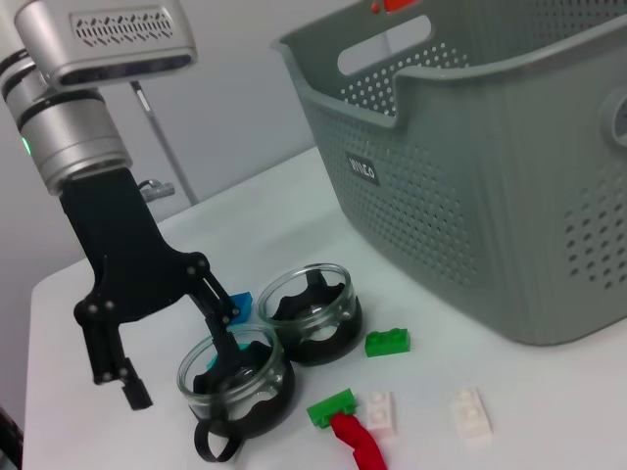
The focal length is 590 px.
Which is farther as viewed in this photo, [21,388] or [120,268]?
[21,388]

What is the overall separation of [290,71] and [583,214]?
0.991ft

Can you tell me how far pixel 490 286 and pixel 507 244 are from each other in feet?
0.143

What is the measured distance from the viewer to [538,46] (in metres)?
0.586

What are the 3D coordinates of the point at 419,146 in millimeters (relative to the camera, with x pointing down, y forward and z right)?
(-56, 364, 61)

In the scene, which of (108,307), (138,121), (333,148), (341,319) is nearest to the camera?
(108,307)

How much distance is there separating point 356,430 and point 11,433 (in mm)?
751

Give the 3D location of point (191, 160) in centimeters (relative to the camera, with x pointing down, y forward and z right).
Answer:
(-10.9, 83.7, -18.1)

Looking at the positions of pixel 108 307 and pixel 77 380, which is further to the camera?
pixel 77 380

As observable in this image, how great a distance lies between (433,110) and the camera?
328 millimetres

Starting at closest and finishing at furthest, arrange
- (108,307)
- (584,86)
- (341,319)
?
(584,86), (108,307), (341,319)

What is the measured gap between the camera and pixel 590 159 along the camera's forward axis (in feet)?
1.029

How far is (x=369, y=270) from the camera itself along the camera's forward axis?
1.766 ft

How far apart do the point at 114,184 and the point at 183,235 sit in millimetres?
399

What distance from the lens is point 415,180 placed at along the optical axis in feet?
1.293

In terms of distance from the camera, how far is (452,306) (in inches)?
17.89

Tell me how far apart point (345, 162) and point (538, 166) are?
0.735 ft

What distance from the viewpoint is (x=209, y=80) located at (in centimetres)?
80.5

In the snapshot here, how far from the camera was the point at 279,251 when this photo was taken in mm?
631

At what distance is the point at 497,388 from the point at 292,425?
138mm

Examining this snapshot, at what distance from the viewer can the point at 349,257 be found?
0.571 m

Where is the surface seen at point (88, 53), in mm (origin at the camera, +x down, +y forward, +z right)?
(-100, 327, -126)
